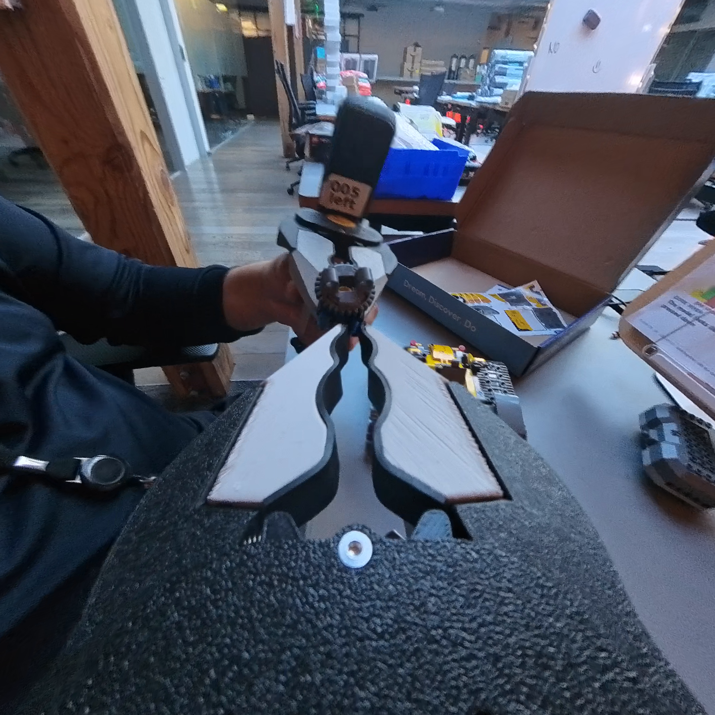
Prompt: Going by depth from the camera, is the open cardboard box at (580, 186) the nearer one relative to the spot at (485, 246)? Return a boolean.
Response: true

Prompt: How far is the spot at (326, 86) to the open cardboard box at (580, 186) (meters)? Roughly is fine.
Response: roughly 4.29 meters

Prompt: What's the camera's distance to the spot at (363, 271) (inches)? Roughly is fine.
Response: roughly 6 inches

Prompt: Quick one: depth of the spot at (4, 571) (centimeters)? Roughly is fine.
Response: roughly 18 centimeters

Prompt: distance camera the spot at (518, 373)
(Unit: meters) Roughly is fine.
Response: roughly 0.40 meters

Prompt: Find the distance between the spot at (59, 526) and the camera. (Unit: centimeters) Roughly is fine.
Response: roughly 21 centimeters

